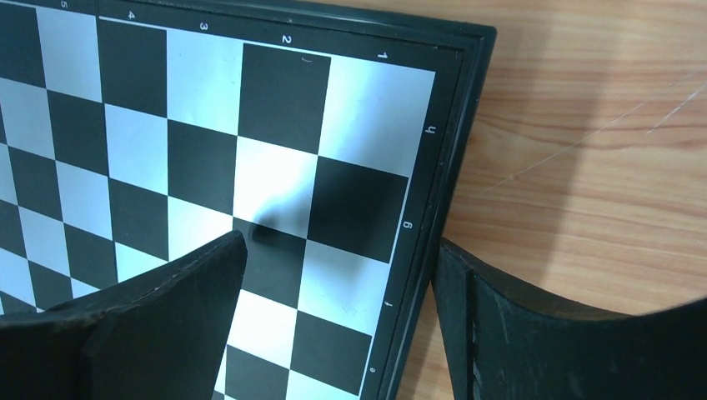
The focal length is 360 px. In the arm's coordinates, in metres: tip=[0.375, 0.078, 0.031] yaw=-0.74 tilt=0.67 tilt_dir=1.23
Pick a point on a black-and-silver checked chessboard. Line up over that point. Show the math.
Black-and-silver checked chessboard: pixel (188, 132)
Going straight down, the gripper lands at: (339, 236)
Offset right in the image ~ -0.071 m
Offset up in the image ~ 0.044 m
Image right, in the arm's axes = (cos(yaw), sin(yaw)) = (cos(-0.74), sin(-0.74)) = (0.738, -0.674)
Image up, in the arm's axes = (-sin(yaw), cos(yaw)) = (0.674, 0.738)
Move = offset right * image right + offset up * image up = -0.071 * (0.738, -0.674) + 0.044 * (0.674, 0.738) = (-0.023, 0.080) m
Goal = tip + move = (0.375, 0.078) + (-0.023, 0.080) = (0.352, 0.158) m
Length of the move = sqrt((-0.023)**2 + 0.080**2) = 0.083 m
Already lined up (within 0.02 m)? 0.083 >= 0.02, so no
